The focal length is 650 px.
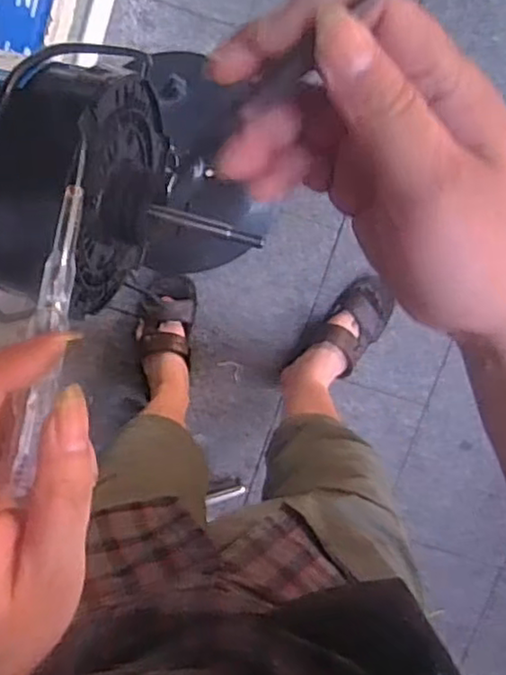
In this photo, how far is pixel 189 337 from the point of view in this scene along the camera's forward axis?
1.437m

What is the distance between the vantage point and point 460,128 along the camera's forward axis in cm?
21.0

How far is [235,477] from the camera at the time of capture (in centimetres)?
148.6

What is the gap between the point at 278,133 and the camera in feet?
0.805

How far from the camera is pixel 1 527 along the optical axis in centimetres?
24.0

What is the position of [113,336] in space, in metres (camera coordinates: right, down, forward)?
(-0.328, -0.004, 1.548)

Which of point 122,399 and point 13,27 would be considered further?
point 122,399

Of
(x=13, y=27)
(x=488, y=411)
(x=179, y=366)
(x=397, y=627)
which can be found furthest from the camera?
(x=179, y=366)

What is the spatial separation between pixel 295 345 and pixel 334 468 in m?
0.612

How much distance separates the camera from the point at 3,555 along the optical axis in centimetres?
24.1

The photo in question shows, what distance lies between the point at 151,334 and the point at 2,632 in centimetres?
115.1

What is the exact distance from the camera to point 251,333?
143.5 centimetres

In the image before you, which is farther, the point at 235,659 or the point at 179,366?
the point at 179,366

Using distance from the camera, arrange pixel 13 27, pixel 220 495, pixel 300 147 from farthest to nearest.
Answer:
pixel 220 495
pixel 13 27
pixel 300 147

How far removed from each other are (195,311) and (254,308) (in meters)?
0.129

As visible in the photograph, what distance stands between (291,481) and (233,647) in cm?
49.0

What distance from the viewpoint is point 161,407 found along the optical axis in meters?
1.239

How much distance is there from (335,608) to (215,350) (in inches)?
39.90

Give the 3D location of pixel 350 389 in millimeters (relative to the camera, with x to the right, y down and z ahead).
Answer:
(218, 115, 1468)

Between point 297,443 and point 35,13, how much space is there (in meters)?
0.776

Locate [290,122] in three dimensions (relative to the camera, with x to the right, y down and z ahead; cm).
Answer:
(1.5, -8.3, 24.7)

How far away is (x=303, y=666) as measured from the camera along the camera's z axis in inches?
14.95
